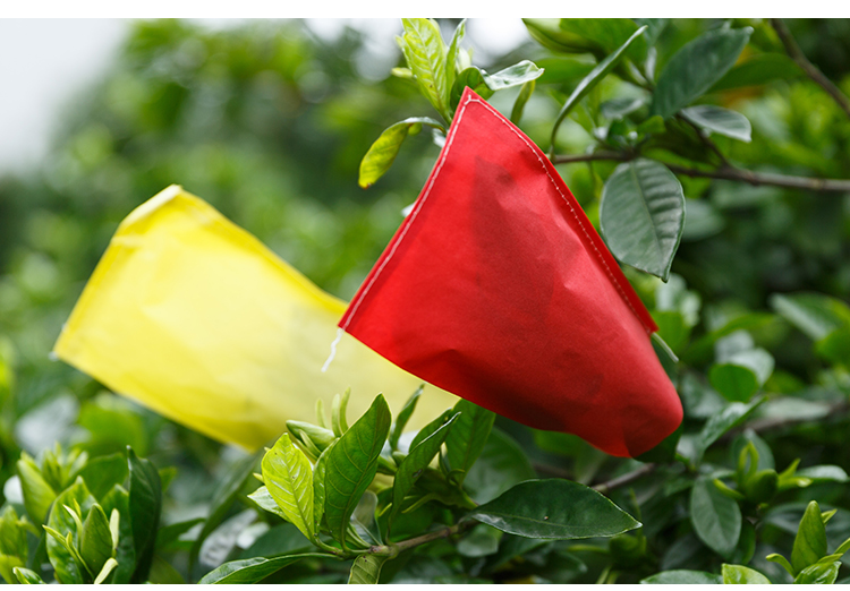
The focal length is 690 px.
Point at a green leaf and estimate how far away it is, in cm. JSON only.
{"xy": [554, 512], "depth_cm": 32.2}
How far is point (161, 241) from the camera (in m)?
0.434
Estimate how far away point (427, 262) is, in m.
0.302
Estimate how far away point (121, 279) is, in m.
0.432
